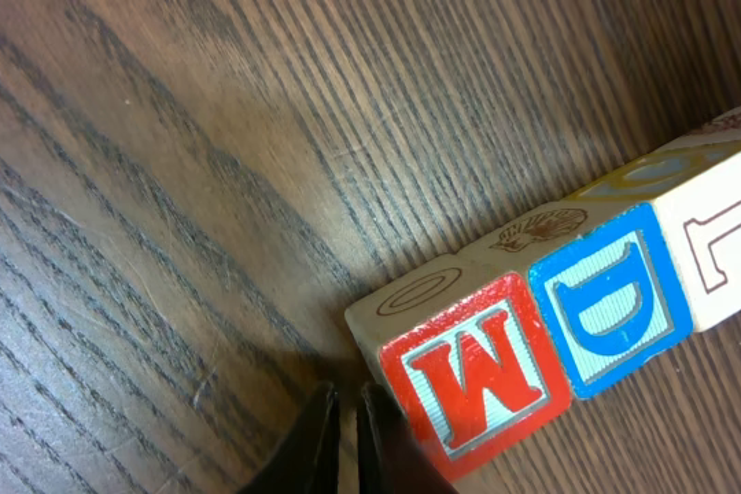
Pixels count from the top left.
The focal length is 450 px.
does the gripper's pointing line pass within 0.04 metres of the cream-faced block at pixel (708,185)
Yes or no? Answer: no
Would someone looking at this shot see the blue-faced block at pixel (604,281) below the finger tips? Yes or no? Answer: no
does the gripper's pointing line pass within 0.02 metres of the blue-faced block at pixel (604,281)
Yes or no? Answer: no
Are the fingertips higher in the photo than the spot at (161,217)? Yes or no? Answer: no
